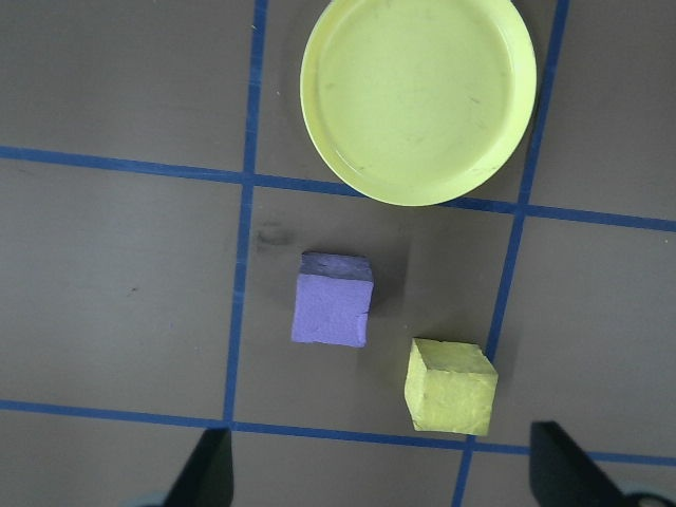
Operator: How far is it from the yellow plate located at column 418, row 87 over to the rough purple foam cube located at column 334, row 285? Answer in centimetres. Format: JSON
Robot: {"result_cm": 17.9}
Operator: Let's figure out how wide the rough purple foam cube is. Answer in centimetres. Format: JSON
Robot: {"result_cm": 5.7}
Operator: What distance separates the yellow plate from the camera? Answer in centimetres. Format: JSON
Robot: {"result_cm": 40.5}
